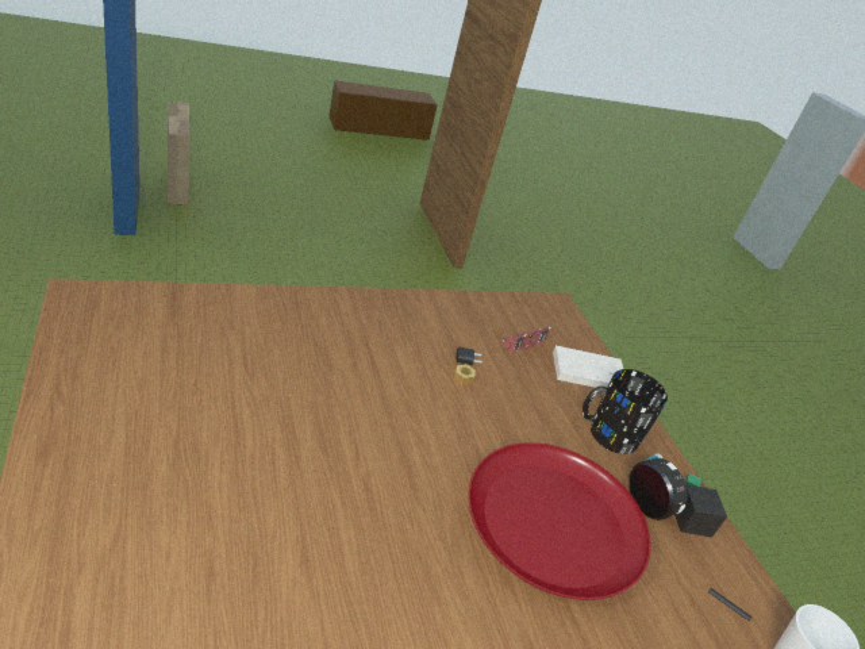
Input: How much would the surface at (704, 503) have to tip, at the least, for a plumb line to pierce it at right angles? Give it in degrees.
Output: 0
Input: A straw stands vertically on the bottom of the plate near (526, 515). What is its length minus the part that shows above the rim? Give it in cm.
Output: 2
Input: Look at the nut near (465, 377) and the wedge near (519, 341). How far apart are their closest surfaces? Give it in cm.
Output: 12
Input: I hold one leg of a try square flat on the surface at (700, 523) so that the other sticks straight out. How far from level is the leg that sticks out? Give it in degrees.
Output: 0
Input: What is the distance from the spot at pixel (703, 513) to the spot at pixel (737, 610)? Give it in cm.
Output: 13
